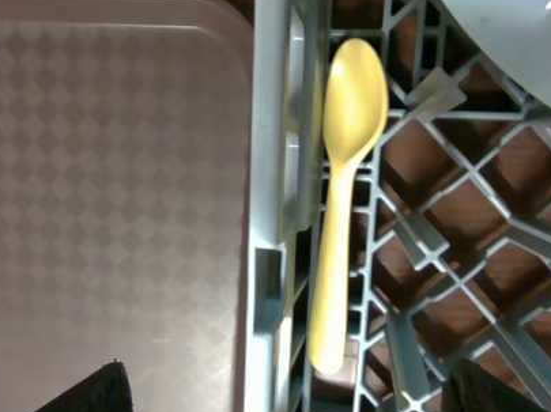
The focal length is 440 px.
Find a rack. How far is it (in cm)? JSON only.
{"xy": [271, 129], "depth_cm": 13.5}
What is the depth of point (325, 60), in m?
0.208
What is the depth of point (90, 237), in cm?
26.3
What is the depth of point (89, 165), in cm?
25.5
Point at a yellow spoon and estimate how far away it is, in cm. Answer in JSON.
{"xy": [338, 199], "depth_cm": 20.8}
